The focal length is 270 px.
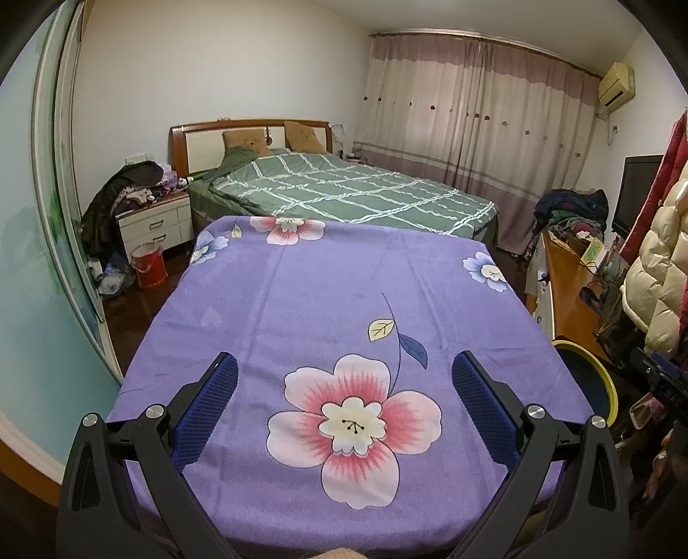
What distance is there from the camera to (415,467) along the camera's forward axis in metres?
0.190

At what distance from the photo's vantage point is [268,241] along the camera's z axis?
0.529 metres

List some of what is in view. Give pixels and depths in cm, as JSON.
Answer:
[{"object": "table", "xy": [301, 301], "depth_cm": 37.9}, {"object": "nightstand", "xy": [156, 223], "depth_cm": 149.6}]

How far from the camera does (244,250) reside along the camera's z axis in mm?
488

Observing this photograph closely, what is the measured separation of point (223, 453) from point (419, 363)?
23.7cm

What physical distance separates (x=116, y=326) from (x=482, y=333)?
5.818 feet

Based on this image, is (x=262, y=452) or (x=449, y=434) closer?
(x=262, y=452)

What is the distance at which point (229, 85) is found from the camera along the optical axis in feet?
5.703

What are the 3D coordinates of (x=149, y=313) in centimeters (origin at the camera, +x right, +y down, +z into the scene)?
(-116.8, 18.7, 129.6)

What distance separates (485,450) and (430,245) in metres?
0.452

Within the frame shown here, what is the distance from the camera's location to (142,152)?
145.7 centimetres

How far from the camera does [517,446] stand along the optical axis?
0.054 metres

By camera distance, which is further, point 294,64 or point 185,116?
point 294,64

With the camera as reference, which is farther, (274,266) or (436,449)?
(274,266)

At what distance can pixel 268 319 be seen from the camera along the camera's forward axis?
33.8cm

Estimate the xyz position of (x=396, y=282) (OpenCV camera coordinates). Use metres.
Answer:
(0.094, 0.000, 0.447)

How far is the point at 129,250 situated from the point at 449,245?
1.895 meters

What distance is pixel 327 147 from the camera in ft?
9.550
